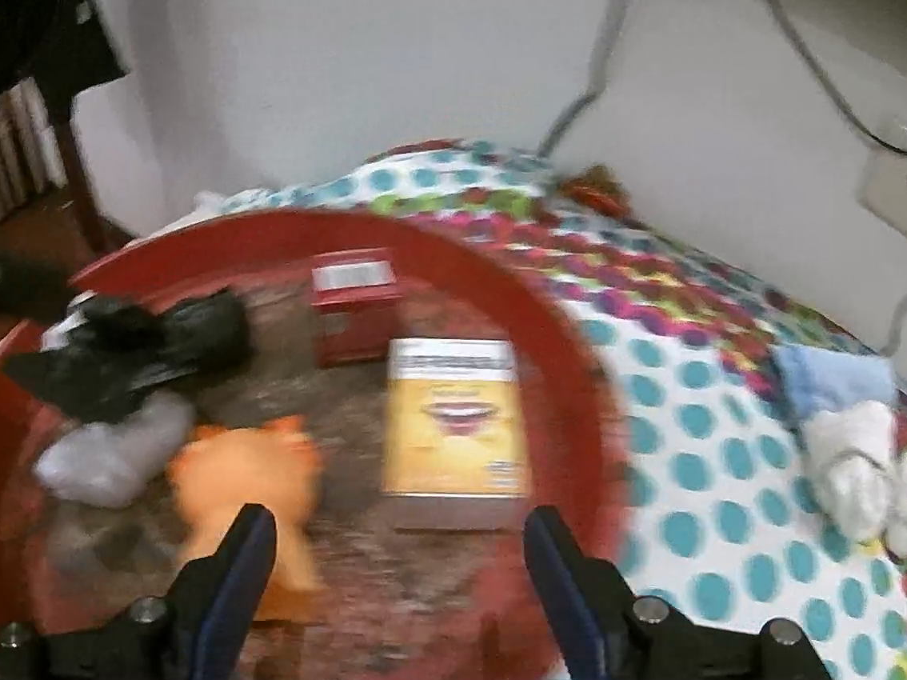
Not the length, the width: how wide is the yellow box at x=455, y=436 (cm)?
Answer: 5.6 cm
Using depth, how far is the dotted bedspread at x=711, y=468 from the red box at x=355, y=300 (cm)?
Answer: 20.4 cm
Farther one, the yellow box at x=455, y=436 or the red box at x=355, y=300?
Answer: The red box
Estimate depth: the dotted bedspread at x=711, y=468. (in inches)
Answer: 8.5 in
